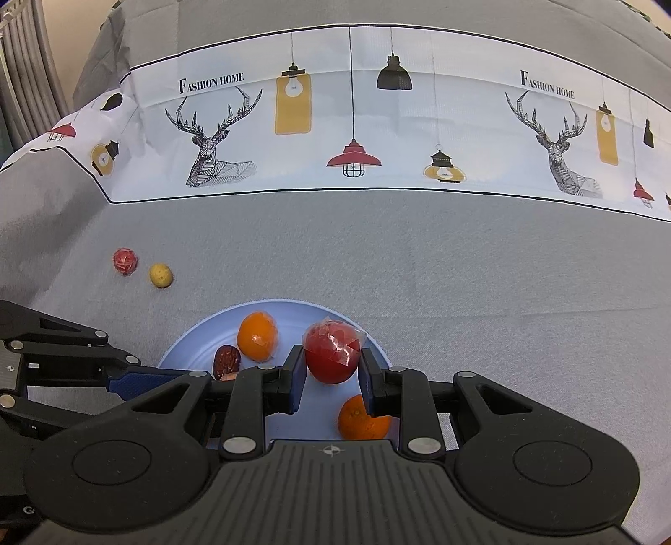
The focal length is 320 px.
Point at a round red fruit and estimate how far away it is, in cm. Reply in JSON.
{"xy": [331, 356], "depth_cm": 14.0}
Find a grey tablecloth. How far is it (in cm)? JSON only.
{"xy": [419, 260], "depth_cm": 32.5}
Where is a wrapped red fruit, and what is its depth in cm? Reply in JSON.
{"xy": [125, 261], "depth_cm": 32.7}
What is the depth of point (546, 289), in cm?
28.5
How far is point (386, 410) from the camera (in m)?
0.10
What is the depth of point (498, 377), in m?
0.23
